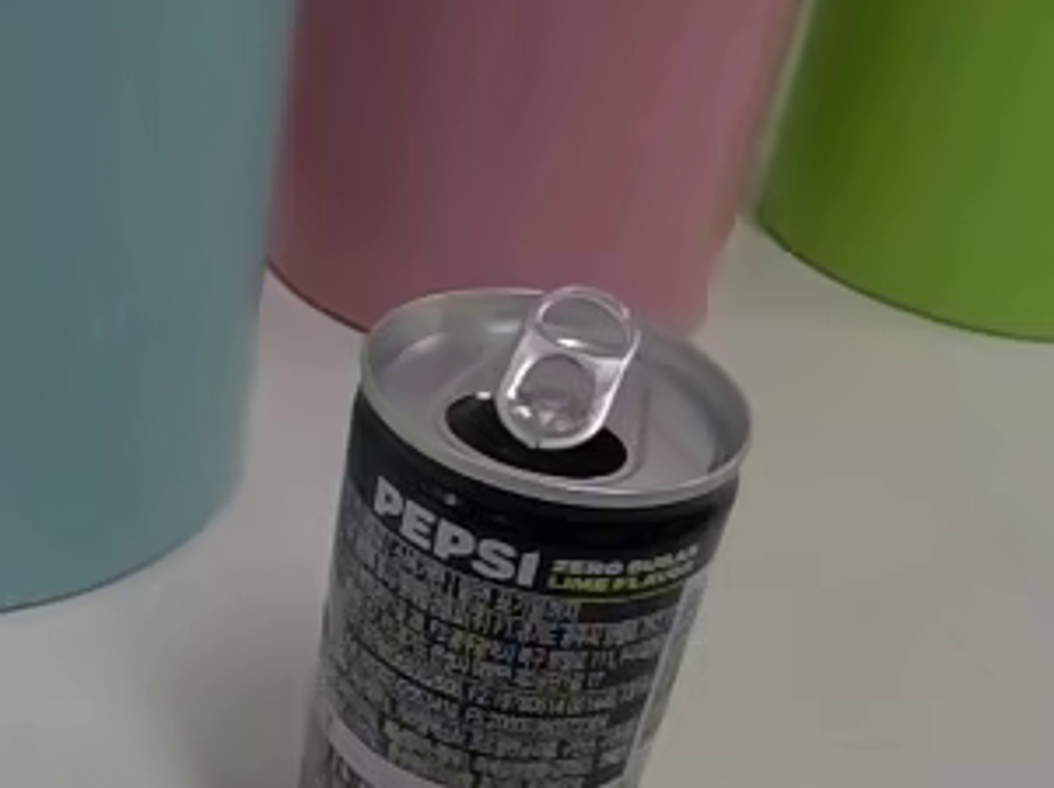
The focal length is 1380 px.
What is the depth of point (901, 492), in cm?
38.3
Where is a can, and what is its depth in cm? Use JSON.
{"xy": [523, 541], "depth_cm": 16.6}
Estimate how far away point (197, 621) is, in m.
0.294
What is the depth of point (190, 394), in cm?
28.9
